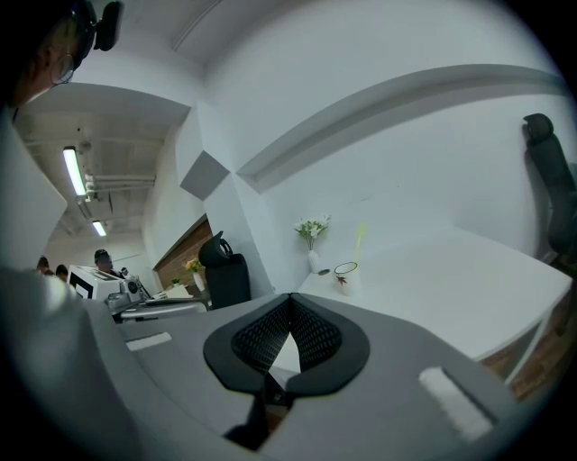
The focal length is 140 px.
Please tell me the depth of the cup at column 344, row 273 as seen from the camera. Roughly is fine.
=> Around 38 cm.
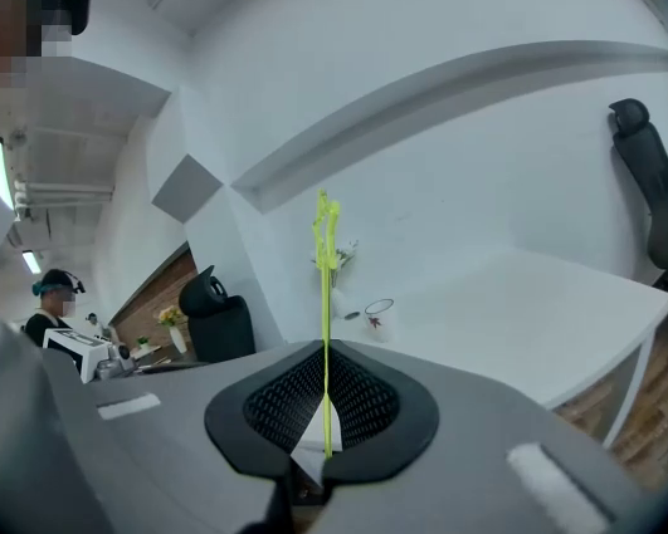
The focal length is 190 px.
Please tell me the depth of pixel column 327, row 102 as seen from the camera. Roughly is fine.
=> Around 53 cm.
